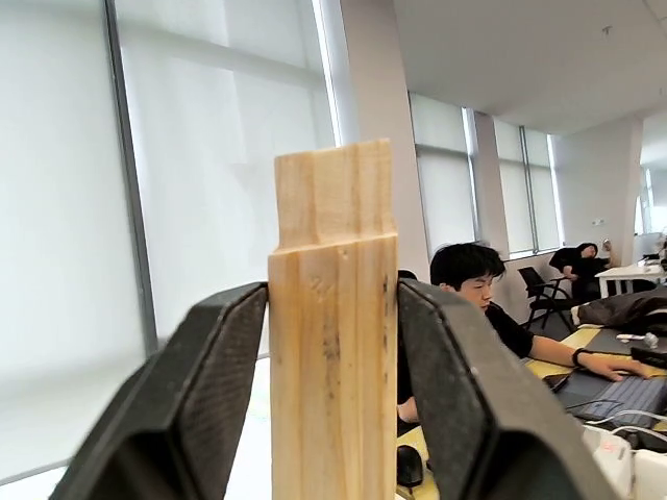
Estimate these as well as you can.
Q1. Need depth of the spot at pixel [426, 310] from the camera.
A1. around 7.5 centimeters

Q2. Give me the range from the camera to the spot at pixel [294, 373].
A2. around 9.8 centimeters

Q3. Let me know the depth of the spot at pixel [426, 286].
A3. around 8.9 centimeters

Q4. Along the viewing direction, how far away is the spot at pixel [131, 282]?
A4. around 131.8 centimeters

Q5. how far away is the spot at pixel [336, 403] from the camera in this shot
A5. around 9.8 centimeters

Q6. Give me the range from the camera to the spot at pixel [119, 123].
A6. around 133.6 centimeters

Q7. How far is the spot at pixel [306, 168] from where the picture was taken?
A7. around 10.0 centimeters

